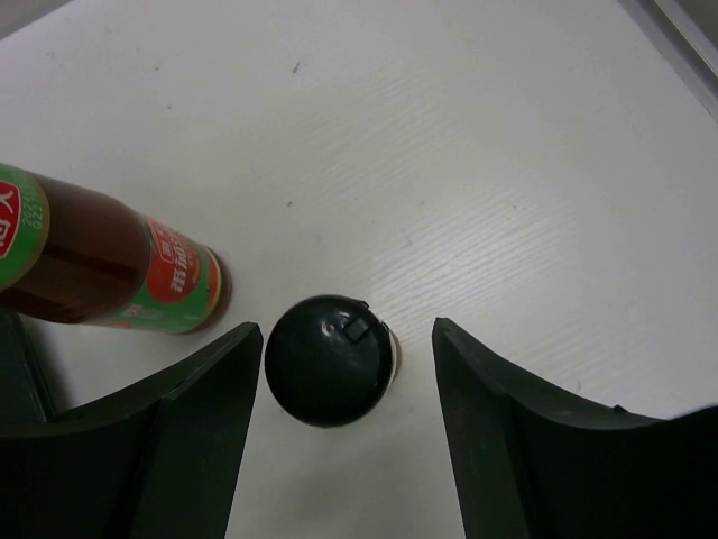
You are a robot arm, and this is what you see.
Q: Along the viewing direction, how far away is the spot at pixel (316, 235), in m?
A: 0.257 m.
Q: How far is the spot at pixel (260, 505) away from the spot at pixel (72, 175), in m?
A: 0.236 m.
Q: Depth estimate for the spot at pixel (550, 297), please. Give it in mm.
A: 235 mm.
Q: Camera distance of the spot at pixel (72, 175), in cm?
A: 28.3 cm.
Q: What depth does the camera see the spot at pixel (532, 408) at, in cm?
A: 7.4 cm.
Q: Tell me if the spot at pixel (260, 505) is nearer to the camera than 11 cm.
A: Nope.
